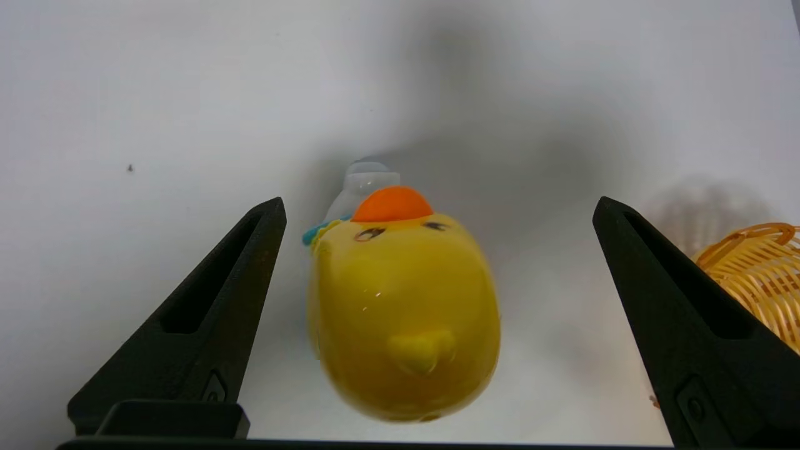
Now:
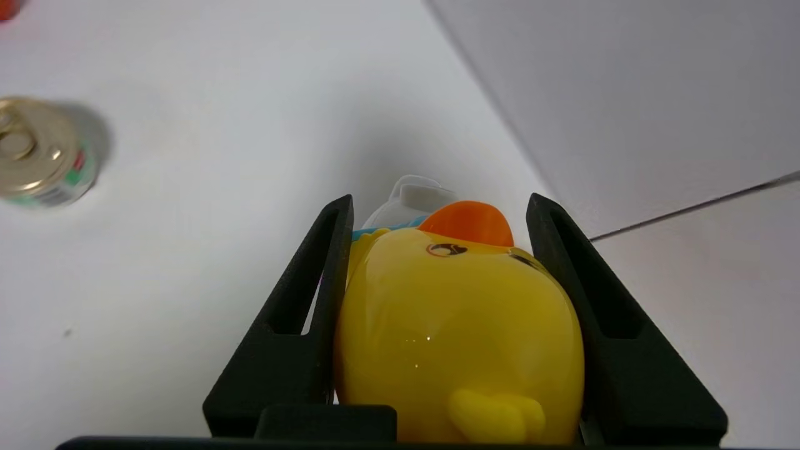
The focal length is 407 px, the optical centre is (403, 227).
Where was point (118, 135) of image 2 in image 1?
out of view
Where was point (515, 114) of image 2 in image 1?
out of view
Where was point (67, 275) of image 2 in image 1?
[143, 86]
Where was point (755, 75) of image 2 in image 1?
out of view
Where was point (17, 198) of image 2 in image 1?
out of view
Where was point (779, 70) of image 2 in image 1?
out of view
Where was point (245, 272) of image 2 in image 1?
[378, 142]
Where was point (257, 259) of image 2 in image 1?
[397, 127]
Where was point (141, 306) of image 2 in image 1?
[234, 155]
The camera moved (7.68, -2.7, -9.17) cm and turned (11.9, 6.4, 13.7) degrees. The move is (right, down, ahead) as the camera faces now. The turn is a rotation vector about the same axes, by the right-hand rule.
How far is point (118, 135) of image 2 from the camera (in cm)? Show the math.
Match in image 1: out of view, so can't triangulate
Depth ≈ 30.1 cm
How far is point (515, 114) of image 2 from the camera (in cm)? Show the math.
Match in image 1: out of view, so can't triangulate
Depth ≈ 38.1 cm
